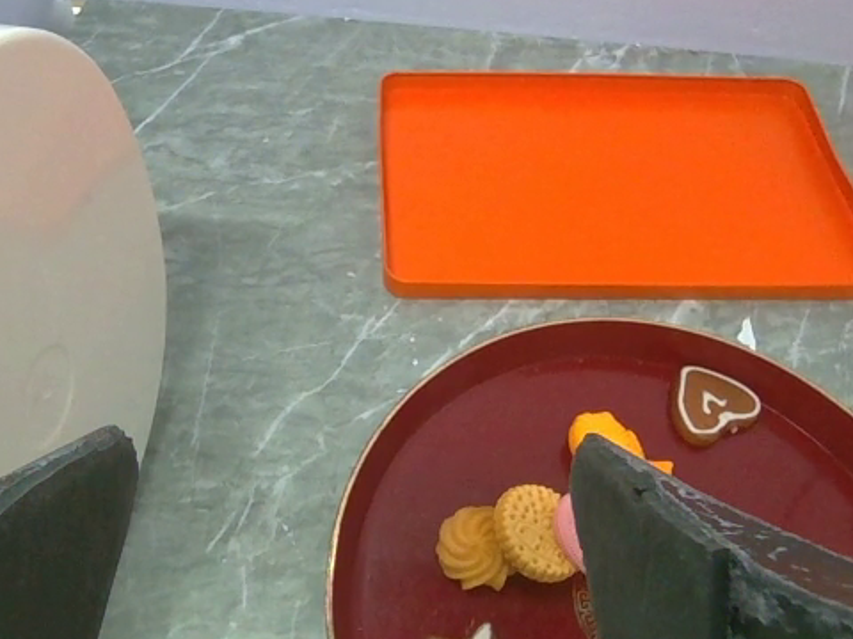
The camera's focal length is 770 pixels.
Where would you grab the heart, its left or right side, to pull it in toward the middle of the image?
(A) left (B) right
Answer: A
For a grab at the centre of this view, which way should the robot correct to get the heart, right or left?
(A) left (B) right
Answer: B
